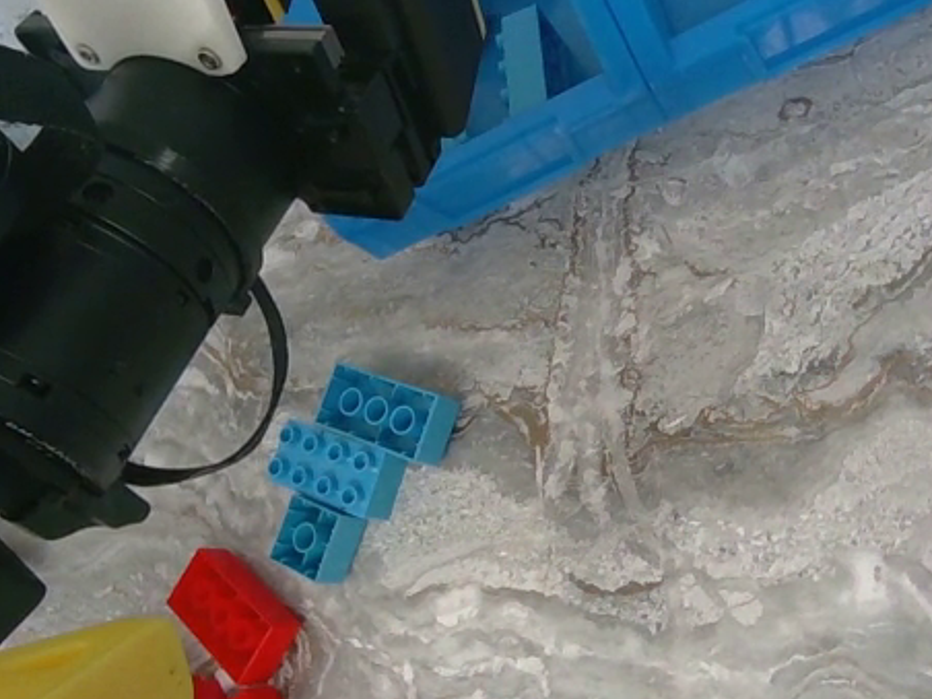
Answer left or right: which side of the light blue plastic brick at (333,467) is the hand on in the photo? Right.
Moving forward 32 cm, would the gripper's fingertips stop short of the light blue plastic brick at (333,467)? No.
